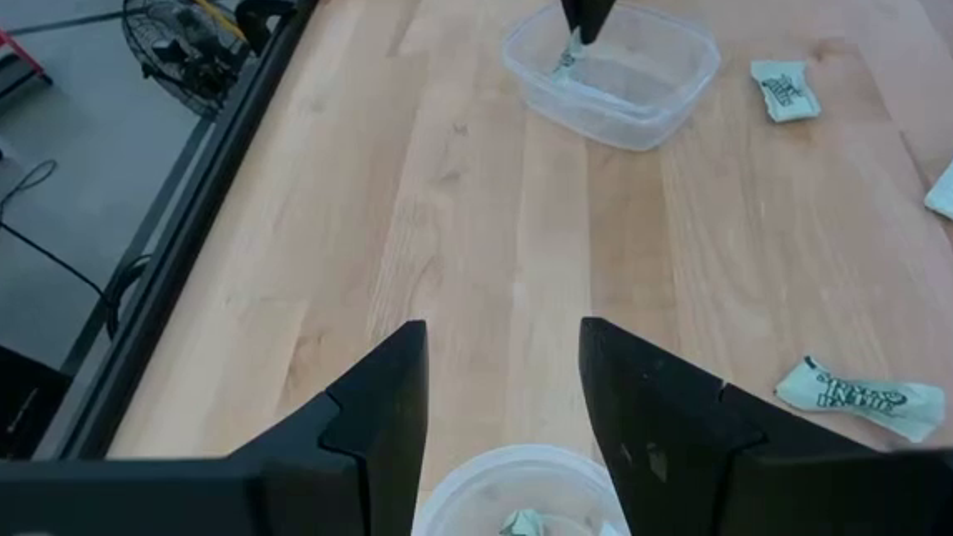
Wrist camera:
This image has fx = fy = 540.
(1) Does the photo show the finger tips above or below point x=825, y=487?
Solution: above
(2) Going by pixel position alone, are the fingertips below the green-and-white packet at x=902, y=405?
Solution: no
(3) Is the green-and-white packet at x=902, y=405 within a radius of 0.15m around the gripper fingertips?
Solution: no
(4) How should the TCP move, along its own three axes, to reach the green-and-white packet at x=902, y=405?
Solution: 0.188m to the right, 0.092m down and 0.100m forward
